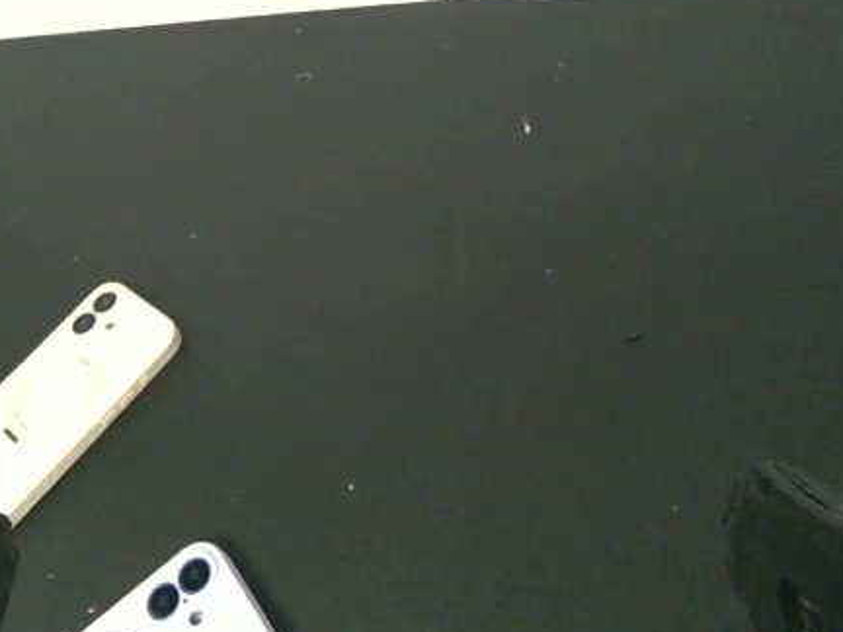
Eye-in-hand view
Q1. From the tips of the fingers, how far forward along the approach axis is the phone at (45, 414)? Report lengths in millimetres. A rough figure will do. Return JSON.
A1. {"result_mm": 271}

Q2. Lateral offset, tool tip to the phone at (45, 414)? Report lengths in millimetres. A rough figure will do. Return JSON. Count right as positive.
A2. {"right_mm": -179}

